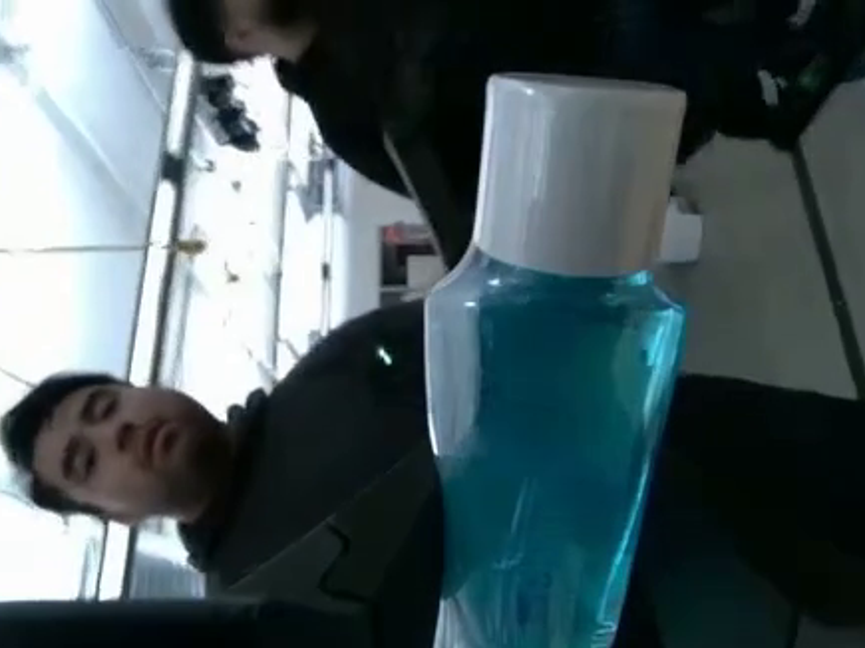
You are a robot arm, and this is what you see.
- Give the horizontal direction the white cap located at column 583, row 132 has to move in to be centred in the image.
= left
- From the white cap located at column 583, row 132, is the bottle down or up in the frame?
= down
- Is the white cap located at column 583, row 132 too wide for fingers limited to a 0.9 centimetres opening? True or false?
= True
